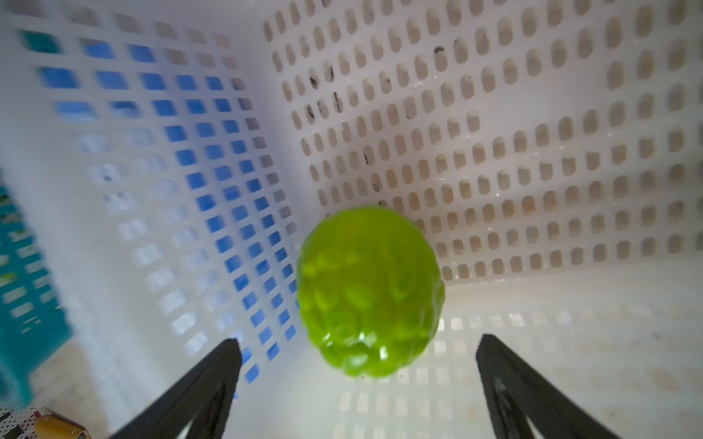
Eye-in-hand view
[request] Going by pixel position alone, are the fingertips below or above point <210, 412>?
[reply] Above.
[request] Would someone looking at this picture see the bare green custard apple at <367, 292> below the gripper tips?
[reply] No.
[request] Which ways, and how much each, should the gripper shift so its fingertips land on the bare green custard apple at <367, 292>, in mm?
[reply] 5 mm right, then 17 mm up, then 14 mm forward.
